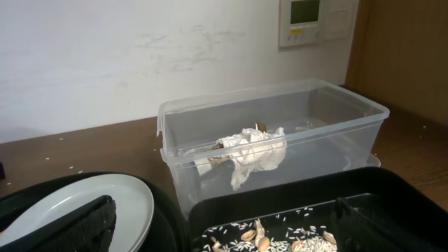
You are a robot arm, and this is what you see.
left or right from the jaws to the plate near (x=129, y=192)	Left
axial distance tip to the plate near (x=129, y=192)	20.3 cm
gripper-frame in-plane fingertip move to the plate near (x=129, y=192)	14.4 cm left / 16.8 cm down
